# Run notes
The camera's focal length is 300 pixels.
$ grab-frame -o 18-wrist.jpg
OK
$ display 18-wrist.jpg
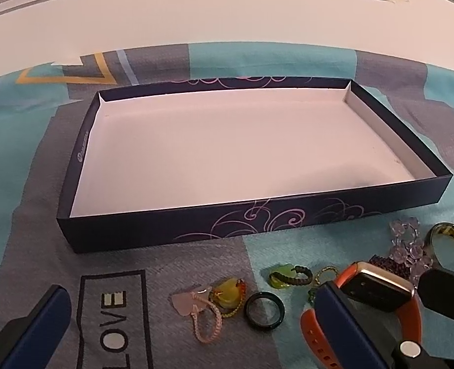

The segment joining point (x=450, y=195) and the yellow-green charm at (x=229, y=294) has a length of 0.24m.
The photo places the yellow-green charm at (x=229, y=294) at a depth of 0.15m.
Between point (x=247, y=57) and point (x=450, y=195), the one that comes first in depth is point (x=450, y=195).
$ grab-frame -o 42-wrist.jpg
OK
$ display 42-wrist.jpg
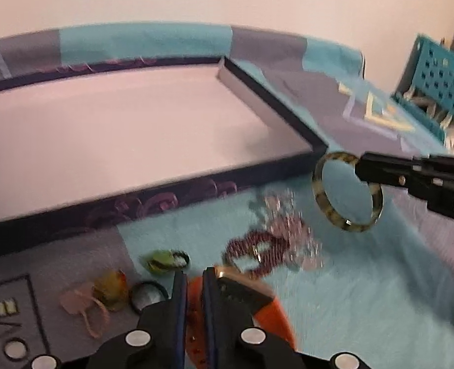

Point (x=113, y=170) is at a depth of 0.22m.
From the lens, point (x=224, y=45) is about 0.44m away.
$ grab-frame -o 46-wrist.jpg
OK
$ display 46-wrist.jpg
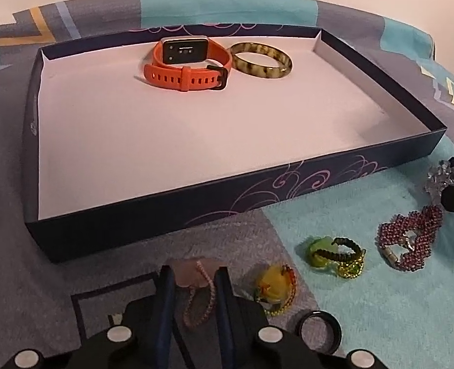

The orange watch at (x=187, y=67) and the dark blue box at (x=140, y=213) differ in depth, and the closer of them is the dark blue box.
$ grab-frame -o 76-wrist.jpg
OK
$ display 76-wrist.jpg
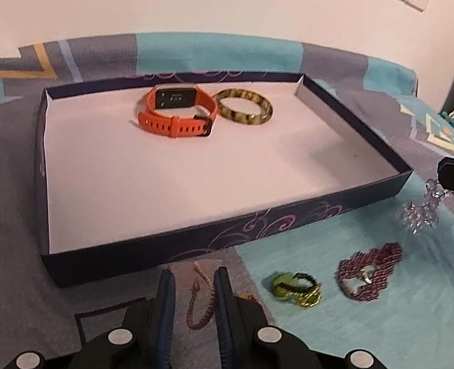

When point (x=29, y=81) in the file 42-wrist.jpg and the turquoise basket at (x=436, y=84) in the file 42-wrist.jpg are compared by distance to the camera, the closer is point (x=29, y=81) in the file 42-wrist.jpg.
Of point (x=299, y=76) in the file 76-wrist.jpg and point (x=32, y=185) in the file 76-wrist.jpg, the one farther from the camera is point (x=299, y=76) in the file 76-wrist.jpg.
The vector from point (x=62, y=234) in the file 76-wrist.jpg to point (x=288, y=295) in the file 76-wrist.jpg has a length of 0.14m.
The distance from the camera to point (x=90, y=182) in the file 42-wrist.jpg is 0.20m.
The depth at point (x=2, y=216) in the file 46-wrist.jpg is 0.13m.
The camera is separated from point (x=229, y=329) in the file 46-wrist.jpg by 0.08m.
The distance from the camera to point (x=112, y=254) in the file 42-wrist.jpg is 0.17m.
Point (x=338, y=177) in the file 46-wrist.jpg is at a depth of 0.17m.
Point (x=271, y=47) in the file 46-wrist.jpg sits 0.29m from the camera.
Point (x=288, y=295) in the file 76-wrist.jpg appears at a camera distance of 0.17m.
